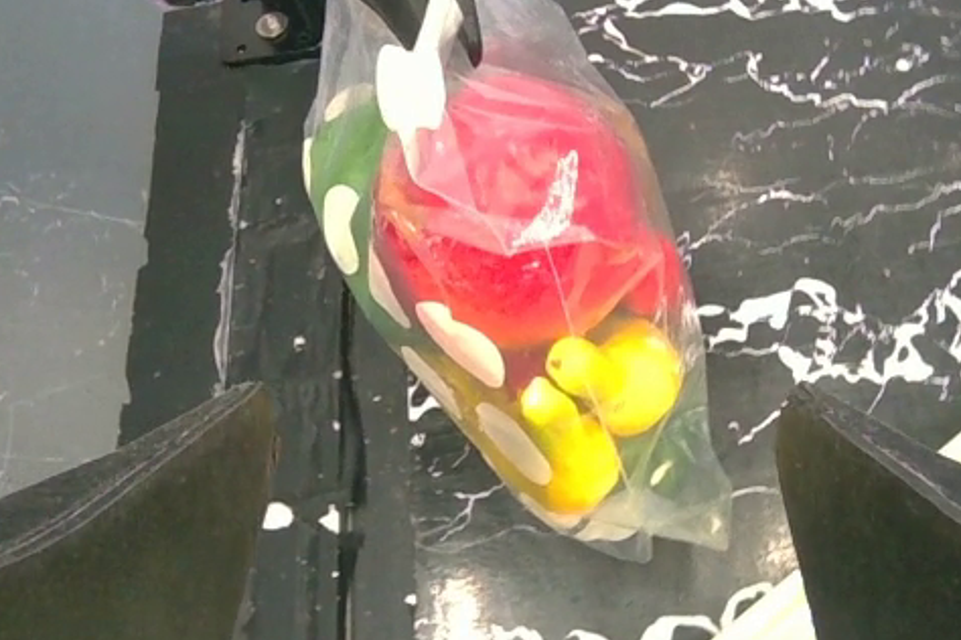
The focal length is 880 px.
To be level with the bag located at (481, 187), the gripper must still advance 68 millimetres.
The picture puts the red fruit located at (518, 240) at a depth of 207 millimetres.
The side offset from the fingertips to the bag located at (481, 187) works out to 4 millimetres left.
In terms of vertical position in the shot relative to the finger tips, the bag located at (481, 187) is further up.
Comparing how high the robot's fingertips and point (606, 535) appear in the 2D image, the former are higher.
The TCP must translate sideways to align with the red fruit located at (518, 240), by 5 millimetres right.
